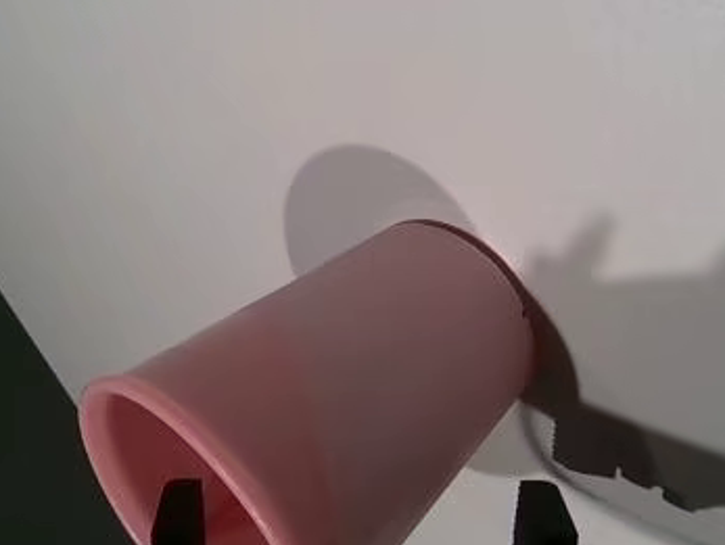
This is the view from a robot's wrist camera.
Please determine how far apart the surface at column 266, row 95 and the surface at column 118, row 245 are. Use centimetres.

Around 11.7 cm, point to point.

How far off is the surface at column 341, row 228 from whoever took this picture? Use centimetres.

About 21.3 cm from the camera.

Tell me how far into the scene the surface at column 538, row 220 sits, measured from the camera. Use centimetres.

17.2 cm, roughly.

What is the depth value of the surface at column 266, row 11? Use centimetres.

Somewhere near 19.7 cm.

